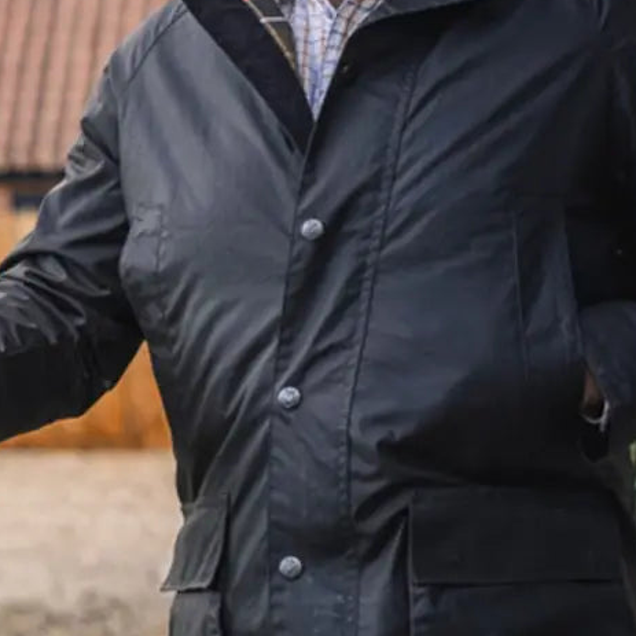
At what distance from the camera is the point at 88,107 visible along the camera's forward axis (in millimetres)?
2989

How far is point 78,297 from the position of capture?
2.87 meters

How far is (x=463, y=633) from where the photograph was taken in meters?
2.55

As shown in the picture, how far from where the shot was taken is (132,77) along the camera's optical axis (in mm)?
2878

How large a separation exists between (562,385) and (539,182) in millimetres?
205

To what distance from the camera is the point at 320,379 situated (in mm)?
2617

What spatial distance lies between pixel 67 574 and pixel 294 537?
10.9m

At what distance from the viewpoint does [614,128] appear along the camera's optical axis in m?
2.68

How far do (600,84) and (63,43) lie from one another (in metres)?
21.6

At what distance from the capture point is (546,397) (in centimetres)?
258

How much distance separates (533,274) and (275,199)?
27 cm

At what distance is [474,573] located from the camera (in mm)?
2567

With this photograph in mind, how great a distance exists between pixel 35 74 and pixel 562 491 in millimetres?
21242

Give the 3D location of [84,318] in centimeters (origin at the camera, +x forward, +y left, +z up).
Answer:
(287, 25, 0)

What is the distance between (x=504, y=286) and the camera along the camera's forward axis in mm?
2602

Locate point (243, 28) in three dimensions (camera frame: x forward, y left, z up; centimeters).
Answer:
(275, 8, 30)

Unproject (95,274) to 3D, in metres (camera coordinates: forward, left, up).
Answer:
(2.89, 0.24, 0.05)

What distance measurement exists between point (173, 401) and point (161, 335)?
0.07m
